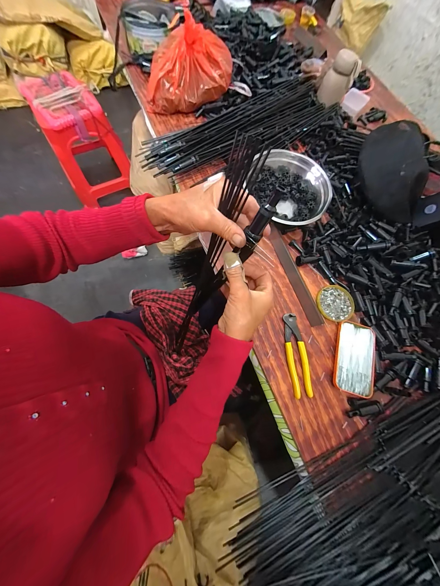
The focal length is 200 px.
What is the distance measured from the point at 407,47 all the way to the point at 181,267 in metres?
1.98

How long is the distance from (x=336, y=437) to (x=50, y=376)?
1.565 ft

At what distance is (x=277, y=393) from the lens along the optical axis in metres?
0.40

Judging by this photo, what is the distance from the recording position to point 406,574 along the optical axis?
0.31 m

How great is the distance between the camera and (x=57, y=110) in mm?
929

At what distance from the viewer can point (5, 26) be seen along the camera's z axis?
1292mm

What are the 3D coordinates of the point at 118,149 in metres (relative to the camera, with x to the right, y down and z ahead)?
(-0.572, -0.812, 1.126)

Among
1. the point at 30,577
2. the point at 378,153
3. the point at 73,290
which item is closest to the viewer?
the point at 30,577

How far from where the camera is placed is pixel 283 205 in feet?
1.79

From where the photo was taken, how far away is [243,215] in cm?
26.5

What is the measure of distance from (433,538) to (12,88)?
2.93 metres

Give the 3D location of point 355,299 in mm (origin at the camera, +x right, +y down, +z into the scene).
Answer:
(310, 16, 456)

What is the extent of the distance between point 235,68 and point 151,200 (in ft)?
2.46

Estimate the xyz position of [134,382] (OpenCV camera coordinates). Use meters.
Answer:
(-0.157, 0.164, 0.365)

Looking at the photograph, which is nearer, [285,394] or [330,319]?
[285,394]

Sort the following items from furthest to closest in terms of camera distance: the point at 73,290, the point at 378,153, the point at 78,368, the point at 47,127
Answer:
the point at 73,290 > the point at 47,127 > the point at 378,153 > the point at 78,368

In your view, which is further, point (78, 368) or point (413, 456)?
point (413, 456)

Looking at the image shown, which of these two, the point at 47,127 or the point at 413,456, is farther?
the point at 47,127

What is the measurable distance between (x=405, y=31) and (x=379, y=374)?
213.8 cm

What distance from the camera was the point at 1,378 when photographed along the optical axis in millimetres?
162

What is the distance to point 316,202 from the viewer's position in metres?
0.53

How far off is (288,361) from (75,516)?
36.6cm

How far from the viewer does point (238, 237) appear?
253 mm
